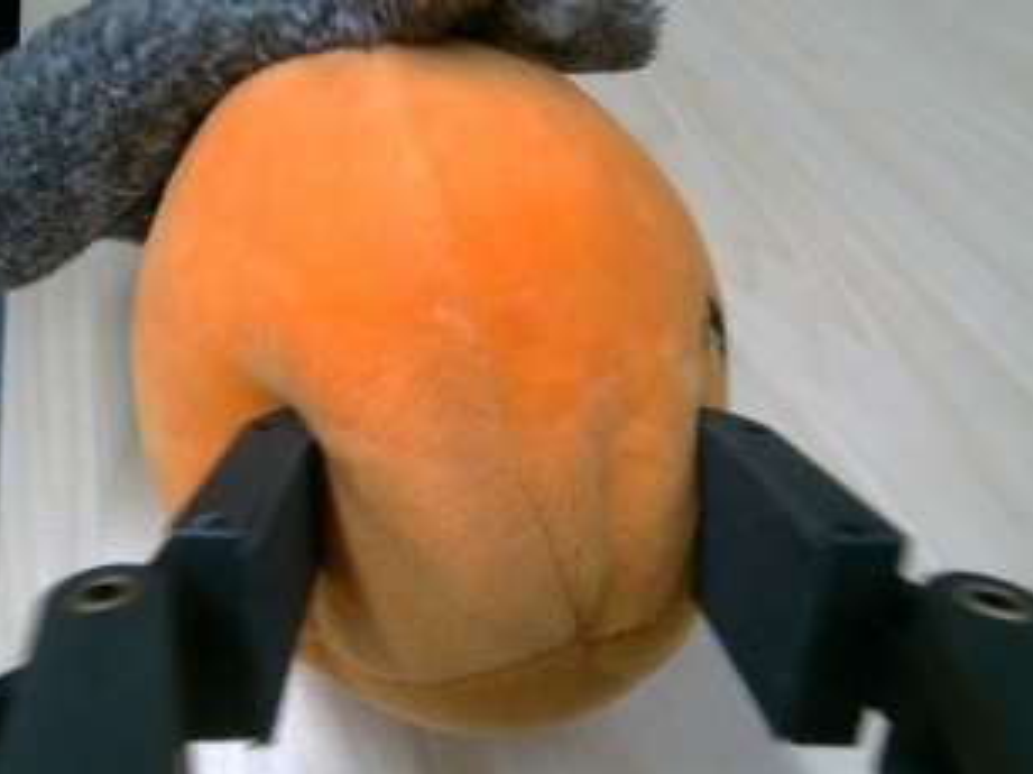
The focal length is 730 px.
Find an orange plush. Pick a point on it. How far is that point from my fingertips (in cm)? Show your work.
Where the fingertips would meet: pixel (484, 446), depth: about 11.2 cm
Orange plush: pixel (425, 277), depth: about 8.6 cm
Forward = object depth - fingertip depth = 8.6 - 11.2 = -2.6 cm
Right of the fingertips: about -0.9 cm
Down from the fingertips: about -2.1 cm
Total distance = sqrt(forward^2 + right^2 + down^2) = sqrt((-2.6)^2 + (-0.9)^2 + (-2.1)^2) = 3.5 cm
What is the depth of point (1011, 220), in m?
0.257
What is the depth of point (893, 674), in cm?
7.0
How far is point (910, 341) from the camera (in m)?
0.225
